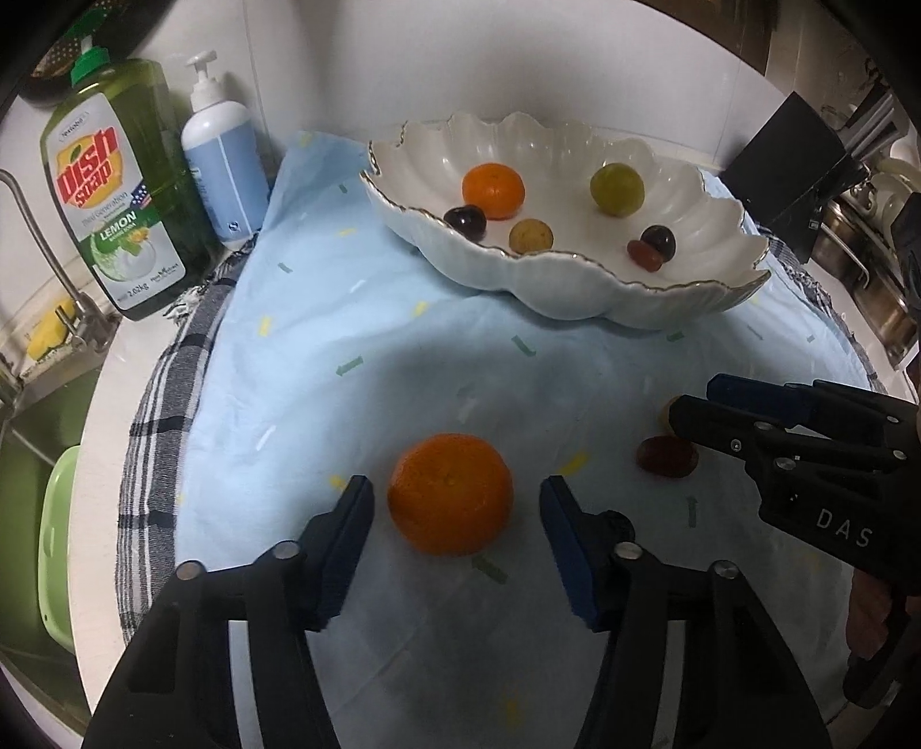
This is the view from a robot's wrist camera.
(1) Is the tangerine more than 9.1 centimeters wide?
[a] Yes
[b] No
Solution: b
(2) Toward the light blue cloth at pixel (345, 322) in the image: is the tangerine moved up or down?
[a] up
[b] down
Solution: a
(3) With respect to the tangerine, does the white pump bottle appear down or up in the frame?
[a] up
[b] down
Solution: a
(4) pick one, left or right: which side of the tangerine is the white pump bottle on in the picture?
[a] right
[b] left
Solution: b
